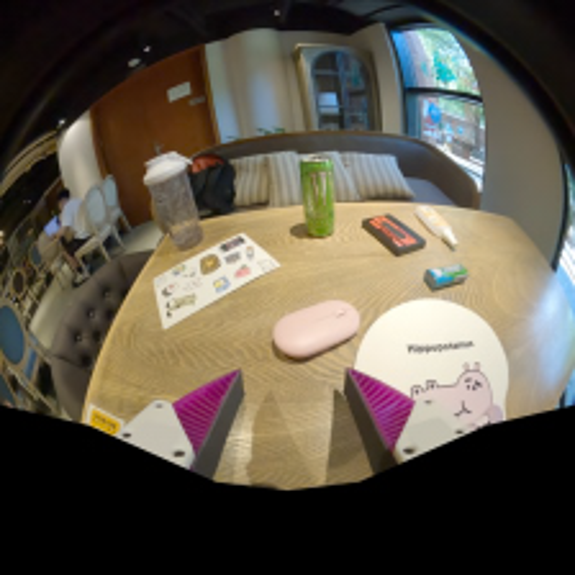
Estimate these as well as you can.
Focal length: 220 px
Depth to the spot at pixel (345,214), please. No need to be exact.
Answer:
around 473 millimeters
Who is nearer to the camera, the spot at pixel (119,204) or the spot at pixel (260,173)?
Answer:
the spot at pixel (260,173)
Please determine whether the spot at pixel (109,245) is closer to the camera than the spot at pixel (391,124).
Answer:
nope
